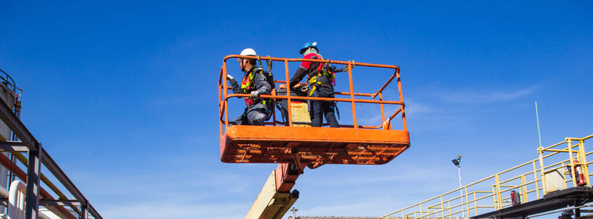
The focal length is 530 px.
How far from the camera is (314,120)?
28.1 feet

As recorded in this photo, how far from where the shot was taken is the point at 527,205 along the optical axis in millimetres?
11773

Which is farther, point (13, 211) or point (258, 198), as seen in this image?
point (258, 198)

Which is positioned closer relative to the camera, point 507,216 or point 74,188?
point 74,188

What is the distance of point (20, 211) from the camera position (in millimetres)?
7250

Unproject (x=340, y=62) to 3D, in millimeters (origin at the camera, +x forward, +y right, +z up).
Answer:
(8609, 723, 760)

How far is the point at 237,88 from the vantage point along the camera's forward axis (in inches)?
359

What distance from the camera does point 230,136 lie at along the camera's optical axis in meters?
7.52

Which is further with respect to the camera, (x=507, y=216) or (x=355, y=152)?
(x=507, y=216)

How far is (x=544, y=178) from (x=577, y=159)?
753mm

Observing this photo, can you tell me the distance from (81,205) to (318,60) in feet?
18.8

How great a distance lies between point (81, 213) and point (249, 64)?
190 inches

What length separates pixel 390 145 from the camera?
323 inches

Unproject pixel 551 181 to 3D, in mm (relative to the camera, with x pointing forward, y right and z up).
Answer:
(10016, 4830, -1368)

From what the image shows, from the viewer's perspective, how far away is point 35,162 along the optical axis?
7.16 meters

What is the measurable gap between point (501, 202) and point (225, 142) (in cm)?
850

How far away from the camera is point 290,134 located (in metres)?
7.70

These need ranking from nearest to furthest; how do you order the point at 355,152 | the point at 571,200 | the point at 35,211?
the point at 35,211 < the point at 355,152 < the point at 571,200

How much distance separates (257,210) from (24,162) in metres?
4.36

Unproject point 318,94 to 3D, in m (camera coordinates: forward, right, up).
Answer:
(8.84, 0.37, 0.25)

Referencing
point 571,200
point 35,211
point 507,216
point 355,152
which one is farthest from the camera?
point 507,216

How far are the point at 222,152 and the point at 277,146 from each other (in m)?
0.89

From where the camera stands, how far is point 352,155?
8.54 metres
